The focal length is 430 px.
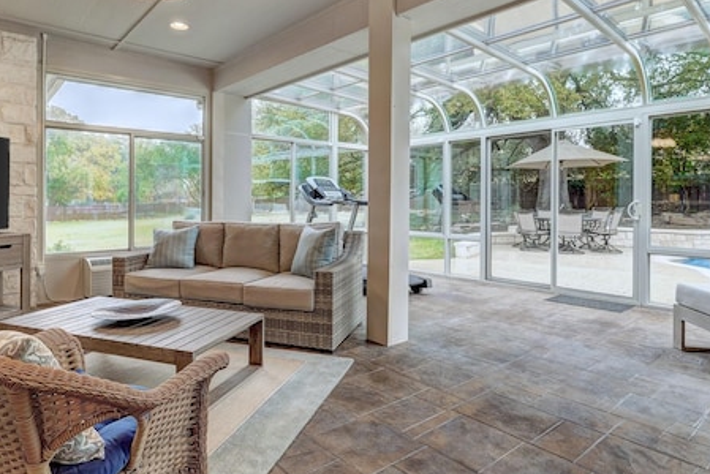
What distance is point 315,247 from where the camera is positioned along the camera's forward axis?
366 cm

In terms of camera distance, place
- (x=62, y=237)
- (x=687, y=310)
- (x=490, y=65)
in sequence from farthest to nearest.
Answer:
(x=490, y=65) → (x=62, y=237) → (x=687, y=310)

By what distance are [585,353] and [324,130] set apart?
5108mm

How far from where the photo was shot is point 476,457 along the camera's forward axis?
210 cm

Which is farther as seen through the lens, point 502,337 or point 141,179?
point 141,179

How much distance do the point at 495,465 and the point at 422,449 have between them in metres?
0.31

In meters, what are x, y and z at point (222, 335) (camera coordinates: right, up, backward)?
(-0.75, -0.55, -2.42)

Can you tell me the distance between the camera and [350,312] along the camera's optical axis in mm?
3718

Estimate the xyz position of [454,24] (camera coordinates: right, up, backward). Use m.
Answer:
(0.81, 1.76, -3.54)

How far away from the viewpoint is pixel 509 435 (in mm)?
2295

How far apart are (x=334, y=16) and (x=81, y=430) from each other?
3.78 meters

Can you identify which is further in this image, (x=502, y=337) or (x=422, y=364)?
(x=502, y=337)

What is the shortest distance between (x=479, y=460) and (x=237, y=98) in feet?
17.5

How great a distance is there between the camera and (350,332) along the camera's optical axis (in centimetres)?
379

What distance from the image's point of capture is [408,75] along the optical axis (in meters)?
3.50

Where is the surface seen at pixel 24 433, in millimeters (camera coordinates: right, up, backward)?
(-773, -457, -987)

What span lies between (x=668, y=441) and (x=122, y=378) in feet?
9.96

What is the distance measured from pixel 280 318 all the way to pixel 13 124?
11.1ft

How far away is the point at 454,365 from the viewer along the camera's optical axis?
3.15 meters

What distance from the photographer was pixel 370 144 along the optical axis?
11.5 feet

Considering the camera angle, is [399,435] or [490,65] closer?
[399,435]

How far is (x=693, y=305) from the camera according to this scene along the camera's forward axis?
139 inches

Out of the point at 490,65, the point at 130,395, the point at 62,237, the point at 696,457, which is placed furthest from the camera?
the point at 490,65
